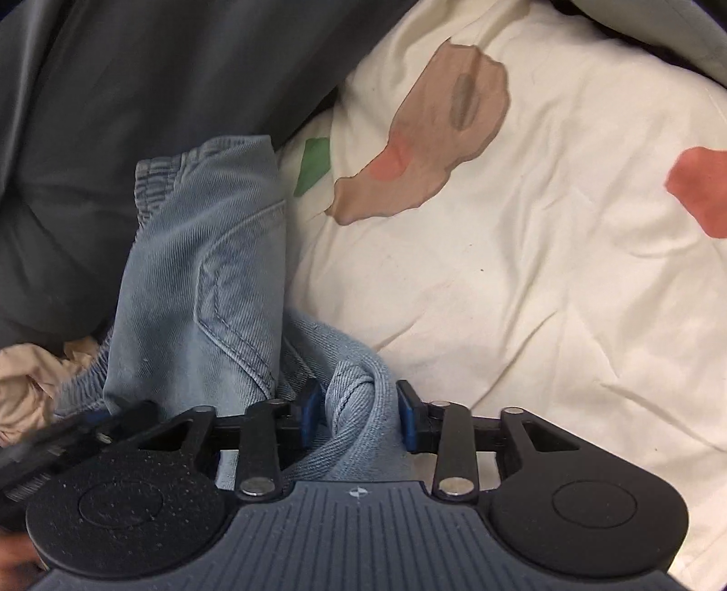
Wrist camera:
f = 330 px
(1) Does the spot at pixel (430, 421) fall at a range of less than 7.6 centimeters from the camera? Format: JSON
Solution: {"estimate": false}
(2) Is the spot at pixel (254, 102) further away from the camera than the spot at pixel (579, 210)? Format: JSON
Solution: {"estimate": true}
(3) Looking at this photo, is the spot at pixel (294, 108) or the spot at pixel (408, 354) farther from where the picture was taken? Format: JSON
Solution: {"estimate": "spot at pixel (294, 108)"}
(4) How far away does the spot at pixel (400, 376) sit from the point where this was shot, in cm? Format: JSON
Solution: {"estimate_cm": 16.5}
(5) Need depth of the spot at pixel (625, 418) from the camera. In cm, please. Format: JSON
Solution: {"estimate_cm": 11.6}
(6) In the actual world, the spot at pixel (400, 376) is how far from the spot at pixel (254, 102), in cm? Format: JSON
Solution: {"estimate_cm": 20.8}
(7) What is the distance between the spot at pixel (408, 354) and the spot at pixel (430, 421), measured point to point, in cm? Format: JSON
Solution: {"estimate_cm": 7.2}
